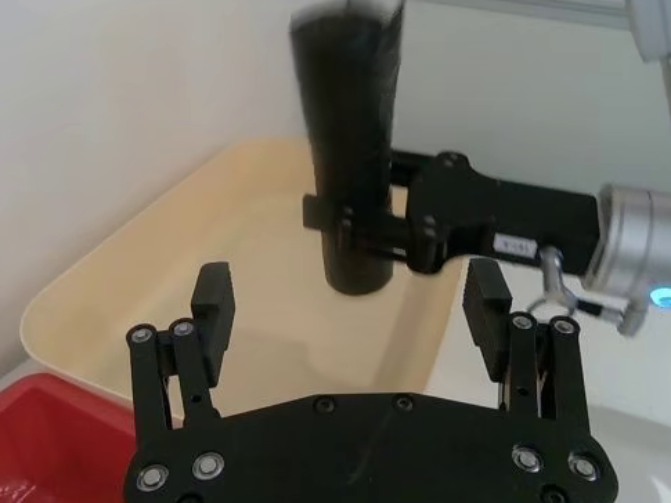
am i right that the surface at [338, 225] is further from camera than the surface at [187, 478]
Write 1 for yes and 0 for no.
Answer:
1
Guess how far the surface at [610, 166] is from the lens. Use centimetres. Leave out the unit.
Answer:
68.7
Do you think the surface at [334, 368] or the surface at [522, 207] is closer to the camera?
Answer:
surface at [522, 207]
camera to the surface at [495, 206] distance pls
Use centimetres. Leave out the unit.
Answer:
26.8
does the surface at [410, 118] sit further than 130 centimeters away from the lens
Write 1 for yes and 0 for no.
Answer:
0
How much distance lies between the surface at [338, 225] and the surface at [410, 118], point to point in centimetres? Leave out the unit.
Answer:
52.6
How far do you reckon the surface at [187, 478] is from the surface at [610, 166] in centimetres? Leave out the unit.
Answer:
71.4
